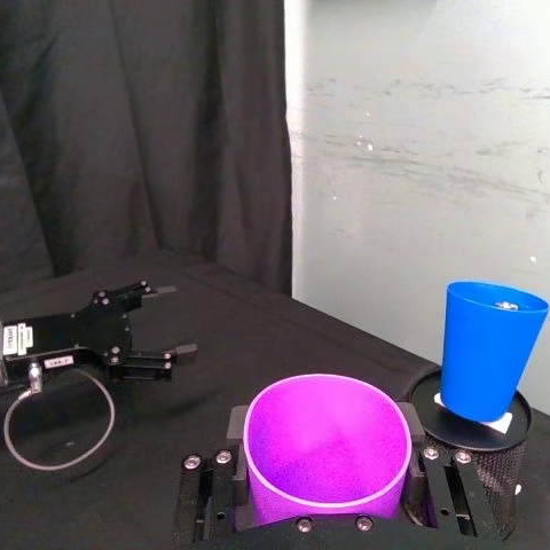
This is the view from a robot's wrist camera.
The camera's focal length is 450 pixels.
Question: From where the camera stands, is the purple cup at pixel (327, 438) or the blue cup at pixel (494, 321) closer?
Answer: the purple cup

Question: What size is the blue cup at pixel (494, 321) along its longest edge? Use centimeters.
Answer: about 9.2cm

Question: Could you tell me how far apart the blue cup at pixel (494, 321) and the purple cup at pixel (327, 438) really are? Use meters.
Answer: about 0.154m

